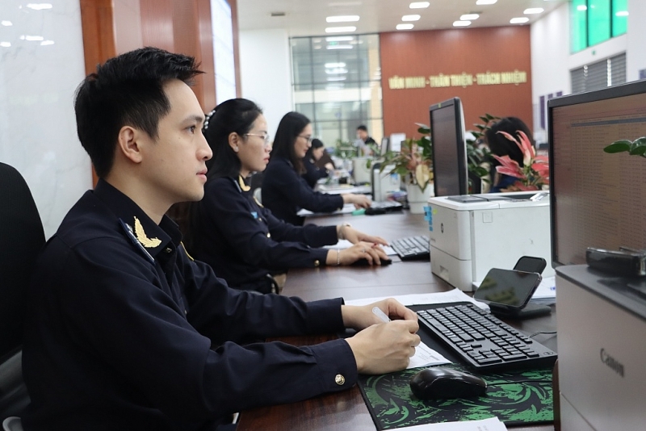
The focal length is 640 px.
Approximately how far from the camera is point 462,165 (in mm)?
2125

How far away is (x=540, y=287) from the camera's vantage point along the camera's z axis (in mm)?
1635

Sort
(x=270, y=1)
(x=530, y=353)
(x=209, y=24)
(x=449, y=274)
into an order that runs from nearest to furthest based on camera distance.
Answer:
1. (x=530, y=353)
2. (x=449, y=274)
3. (x=209, y=24)
4. (x=270, y=1)

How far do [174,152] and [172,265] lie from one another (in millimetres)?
218

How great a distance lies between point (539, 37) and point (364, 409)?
14.0m

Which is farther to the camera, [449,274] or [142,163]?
[449,274]

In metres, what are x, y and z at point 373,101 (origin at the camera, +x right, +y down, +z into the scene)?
(1.14, -2.59, 14.46)

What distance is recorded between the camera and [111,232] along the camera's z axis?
1069 mm

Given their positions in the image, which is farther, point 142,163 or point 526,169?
point 526,169

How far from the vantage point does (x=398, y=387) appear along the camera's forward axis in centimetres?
102

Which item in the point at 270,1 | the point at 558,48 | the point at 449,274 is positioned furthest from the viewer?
the point at 558,48

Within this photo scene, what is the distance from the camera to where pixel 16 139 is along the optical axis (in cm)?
163

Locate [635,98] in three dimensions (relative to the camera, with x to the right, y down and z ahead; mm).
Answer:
(469, -176, 957)

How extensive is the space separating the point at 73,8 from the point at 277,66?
11.2m

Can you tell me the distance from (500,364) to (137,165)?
0.73 metres

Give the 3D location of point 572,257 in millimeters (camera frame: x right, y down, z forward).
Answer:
(482, 82, 1229)

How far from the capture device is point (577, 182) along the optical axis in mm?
1188

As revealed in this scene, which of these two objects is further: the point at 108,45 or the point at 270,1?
the point at 270,1

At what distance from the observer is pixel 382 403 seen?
95 cm

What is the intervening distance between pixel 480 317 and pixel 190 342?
62cm

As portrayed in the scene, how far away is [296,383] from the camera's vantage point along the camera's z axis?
3.30 ft

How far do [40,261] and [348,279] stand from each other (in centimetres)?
110

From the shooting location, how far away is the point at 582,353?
68 centimetres
